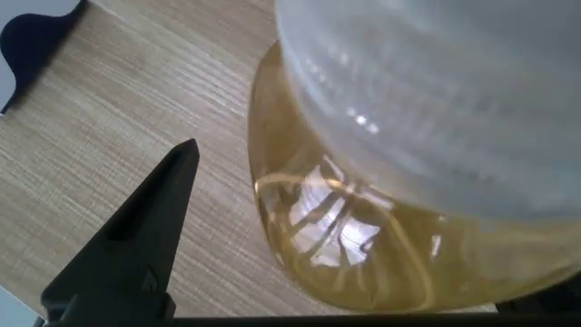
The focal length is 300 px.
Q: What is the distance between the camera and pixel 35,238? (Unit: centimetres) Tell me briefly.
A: In camera coordinates, pixel 35,238 has a depth of 19.5 centimetres.
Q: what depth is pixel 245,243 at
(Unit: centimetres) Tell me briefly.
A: Seen from the camera, pixel 245,243 lies at a depth of 18.6 centimetres.
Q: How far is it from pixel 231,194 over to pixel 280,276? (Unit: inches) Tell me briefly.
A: Pixel 280,276 lies at a distance from pixel 231,194 of about 2.3 inches.
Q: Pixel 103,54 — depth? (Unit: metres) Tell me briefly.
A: Pixel 103,54 has a depth from the camera of 0.224 metres.
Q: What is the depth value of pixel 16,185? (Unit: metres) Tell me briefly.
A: From the viewpoint of this photo, pixel 16,185 is 0.204 metres away.
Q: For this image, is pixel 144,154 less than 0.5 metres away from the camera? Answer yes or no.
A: Yes
